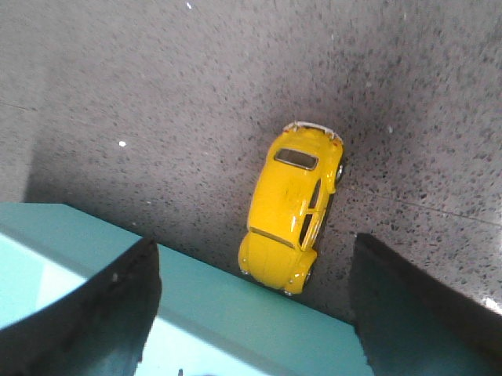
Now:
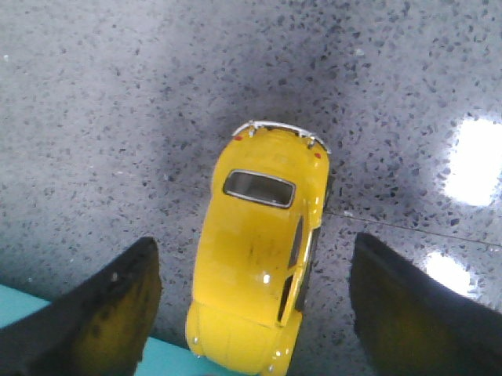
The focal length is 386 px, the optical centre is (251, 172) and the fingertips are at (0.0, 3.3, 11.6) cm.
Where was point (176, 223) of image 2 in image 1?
[239, 189]
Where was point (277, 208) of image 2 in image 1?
[304, 169]
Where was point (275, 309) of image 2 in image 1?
[297, 233]
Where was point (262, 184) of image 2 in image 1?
[297, 156]
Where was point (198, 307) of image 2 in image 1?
[249, 235]
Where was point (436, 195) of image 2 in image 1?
[412, 178]
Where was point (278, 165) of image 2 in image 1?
[309, 146]
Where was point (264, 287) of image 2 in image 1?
[291, 217]
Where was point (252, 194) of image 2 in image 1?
[290, 161]
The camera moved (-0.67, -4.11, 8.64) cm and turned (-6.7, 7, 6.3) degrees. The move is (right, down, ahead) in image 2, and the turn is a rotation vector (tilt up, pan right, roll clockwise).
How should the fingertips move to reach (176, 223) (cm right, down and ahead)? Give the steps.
In image 1: (239, 189)
Lens distortion: small
With the camera's turn undone = (239, 189) rotated by (6.7, -7, -6.3) degrees = (191, 148)
Shift in y = 148 - 223 = -75 px
Pixels from centre = 148 - 172 = -24 px
Depth = (focal length * move down - pixels from centre * move ahead) / shift = (386 * (-4.11) - (-24) * 8.64) / (-75) = (-1586.46 - (-207.36)) / (-75) = -1379.1 / (-75) = 18.4 cm
Right of the camera = (x - centre x) * depth / focal length = (176 - 251) * 18.4 / 386 = -3.6 cm
Down from the camera = (y - centre y) * depth / focal length = (223 - 172) * 18.4 / 386 = 2.4 cm
From the fingertips = (right, down, depth) - fingertips = (-3.6, 2.4, 18.4) - (0.0, 3.3, 11.6) = (-3.6, -0.9, 6.8) cm
Between the fingers? no
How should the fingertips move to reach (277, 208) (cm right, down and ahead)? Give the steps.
In image 1: (304, 169)
Lens distortion: small
With the camera's turn undone = (304, 169) rotated by (6.7, -7, -6.3) degrees = (254, 121)
Shift in y = 121 - 208 = -87 px
Pixels from centre = 121 - 172 = -51 px
Depth = (focal length * move down - pixels from centre * move ahead) / shift = (386 * (-4.11) - (-51) * 8.64) / (-87) = (-1586.46 - (-440.64)) / (-87) = -1145.82 / (-87) = 13.2 cm
Right of the camera = (x - centre x) * depth / focal length = (277 - 251) * 13.2 / 386 = 0.9 cm
Down from the camera = (y - centre y) * depth / focal length = (208 - 172) * 13.2 / 386 = 1.2 cm
From the fingertips = (right, down, depth) - fingertips = (0.9, 1.2, 13.2) - (0.0, 3.3, 11.6) = (0.9, -2.1, 1.6) cm
Between the fingers? no
